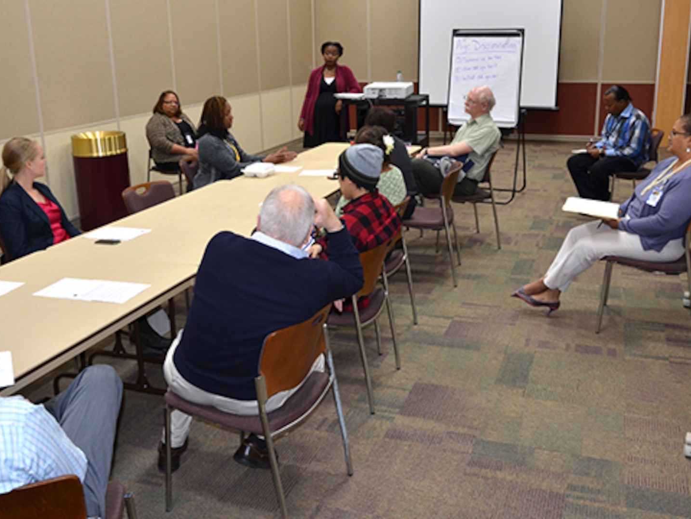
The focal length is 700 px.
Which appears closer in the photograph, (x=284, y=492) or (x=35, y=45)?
(x=284, y=492)

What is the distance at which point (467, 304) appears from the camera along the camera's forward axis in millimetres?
4415

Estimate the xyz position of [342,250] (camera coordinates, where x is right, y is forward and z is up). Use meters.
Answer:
(-0.01, 2.65, 0.03)

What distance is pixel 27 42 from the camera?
18.2 feet

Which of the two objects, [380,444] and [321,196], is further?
[321,196]

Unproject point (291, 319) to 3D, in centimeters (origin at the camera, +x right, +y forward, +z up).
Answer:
(-17, 219, -19)

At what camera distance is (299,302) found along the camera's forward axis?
220cm

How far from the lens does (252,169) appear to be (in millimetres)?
4721

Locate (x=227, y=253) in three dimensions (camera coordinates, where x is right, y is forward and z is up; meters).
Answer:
(-0.37, 2.21, 0.02)

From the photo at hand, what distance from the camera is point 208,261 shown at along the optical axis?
2245 millimetres

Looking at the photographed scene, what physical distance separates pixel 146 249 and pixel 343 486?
134 centimetres

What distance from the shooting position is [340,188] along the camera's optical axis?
3579 millimetres

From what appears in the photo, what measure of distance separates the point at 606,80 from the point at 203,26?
536 cm

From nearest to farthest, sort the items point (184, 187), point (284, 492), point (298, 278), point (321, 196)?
1. point (298, 278)
2. point (284, 492)
3. point (321, 196)
4. point (184, 187)

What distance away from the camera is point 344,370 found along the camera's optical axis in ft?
11.7

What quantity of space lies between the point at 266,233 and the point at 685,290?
10.8 feet

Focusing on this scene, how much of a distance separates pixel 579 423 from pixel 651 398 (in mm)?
442

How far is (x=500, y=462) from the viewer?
2.77 m

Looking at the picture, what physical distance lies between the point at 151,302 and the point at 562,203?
517 centimetres

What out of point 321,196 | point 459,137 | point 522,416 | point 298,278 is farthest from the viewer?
point 459,137

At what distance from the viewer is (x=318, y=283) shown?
7.37 feet

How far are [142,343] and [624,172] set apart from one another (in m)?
4.35

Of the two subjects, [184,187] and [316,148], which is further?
[184,187]
